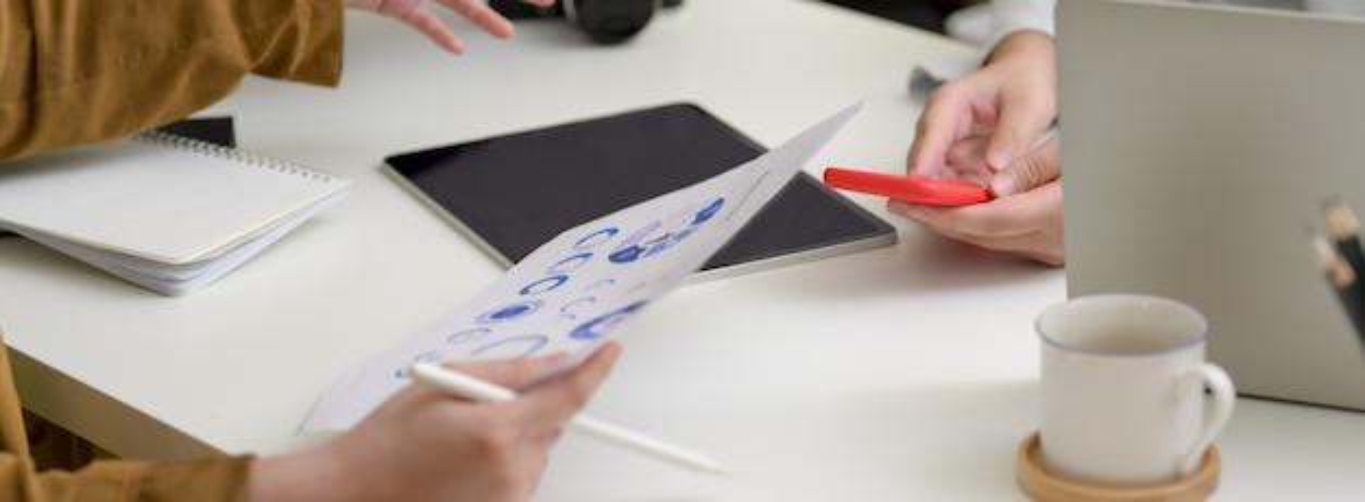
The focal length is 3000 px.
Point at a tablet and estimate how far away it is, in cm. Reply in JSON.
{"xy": [620, 177], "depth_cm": 180.4}
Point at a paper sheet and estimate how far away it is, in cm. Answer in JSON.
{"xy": [583, 280], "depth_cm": 148.7}
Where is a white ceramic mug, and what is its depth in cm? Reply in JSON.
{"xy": [1128, 391], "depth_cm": 135.8}
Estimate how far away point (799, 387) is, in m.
1.519
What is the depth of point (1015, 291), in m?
1.632
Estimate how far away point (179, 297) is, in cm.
166.4
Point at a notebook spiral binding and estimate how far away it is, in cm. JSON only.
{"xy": [227, 153], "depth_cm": 181.3}
